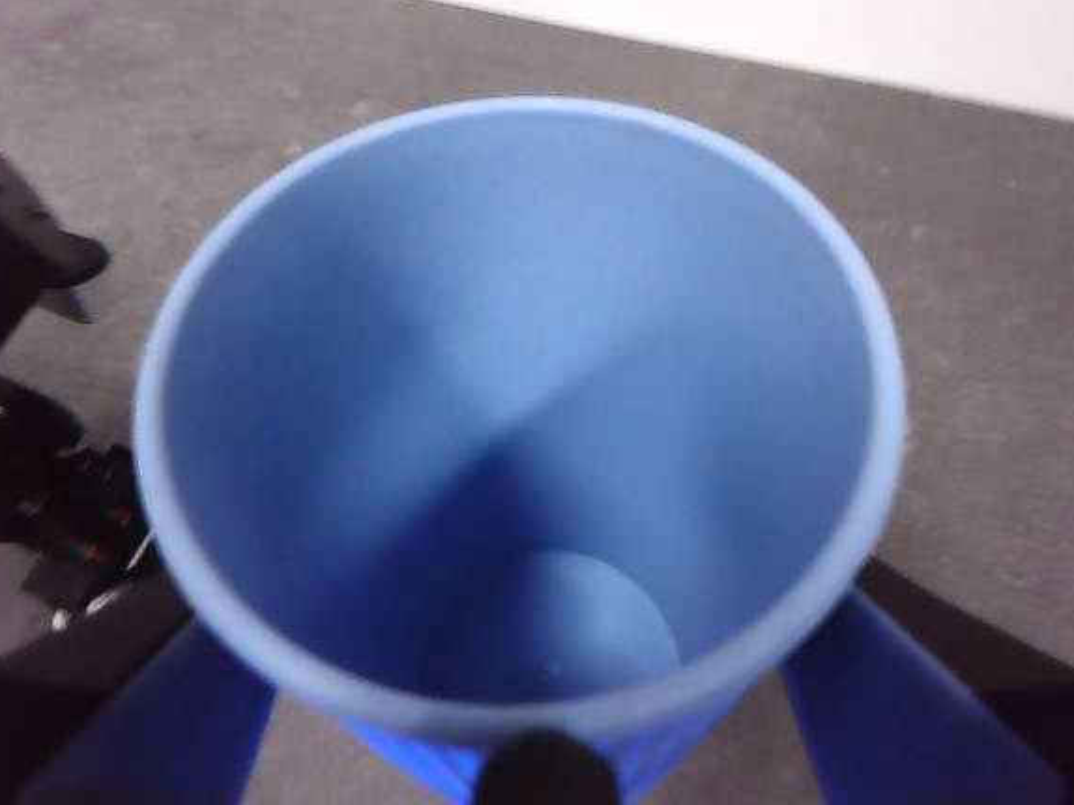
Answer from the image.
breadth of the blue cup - 0.071 meters
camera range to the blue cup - 0.148 meters
